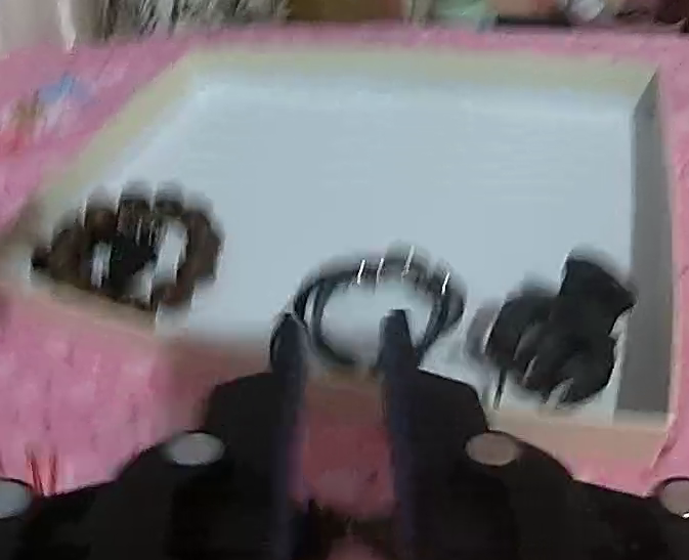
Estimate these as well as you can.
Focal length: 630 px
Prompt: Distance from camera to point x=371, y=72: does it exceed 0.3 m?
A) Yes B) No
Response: A)

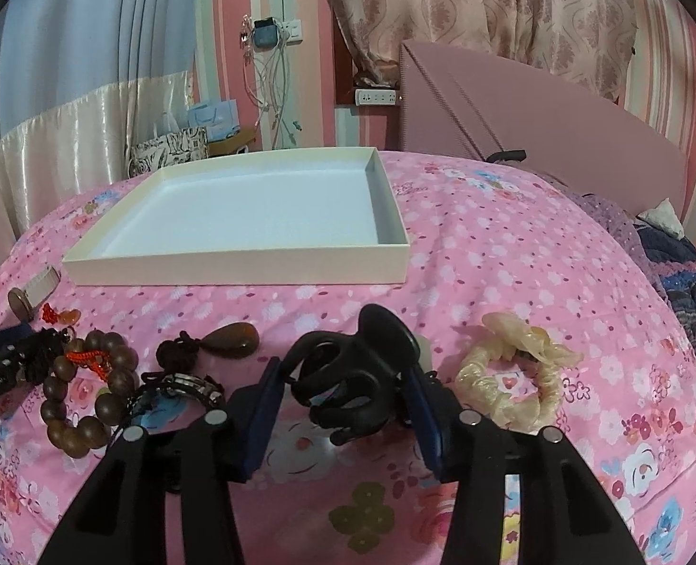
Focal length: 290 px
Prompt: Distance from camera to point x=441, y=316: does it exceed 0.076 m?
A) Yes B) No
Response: A)

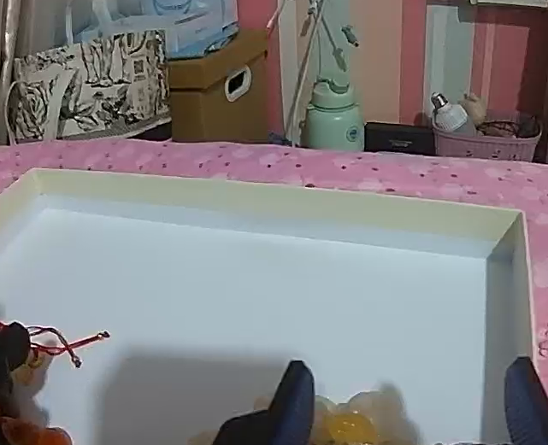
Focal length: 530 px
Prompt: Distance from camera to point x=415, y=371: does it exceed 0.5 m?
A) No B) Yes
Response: A)

